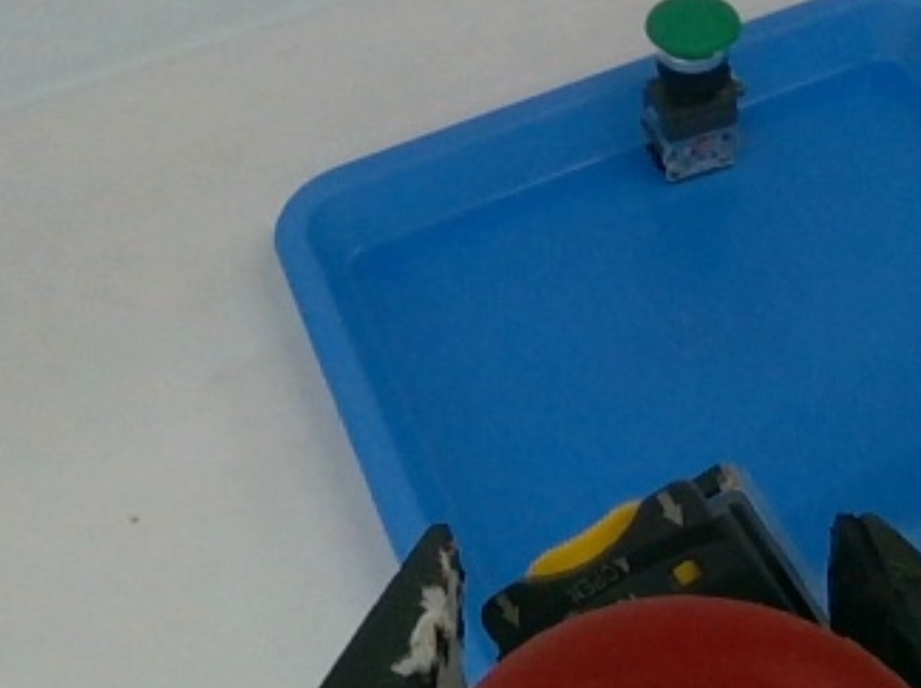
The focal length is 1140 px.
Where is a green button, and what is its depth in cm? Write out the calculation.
Location: (687, 24)
Opposite edges: (647, 25), (741, 25)
Span in pixels = 741 - 647 = 94 px
True span ~ 3.8 cm
Distance from the camera = focal length * true span / span in pixels = 1140 * 3.8 / 94 = 46.1 cm
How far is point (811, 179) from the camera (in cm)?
50.6
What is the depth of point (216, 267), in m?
0.504
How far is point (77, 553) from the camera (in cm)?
41.9
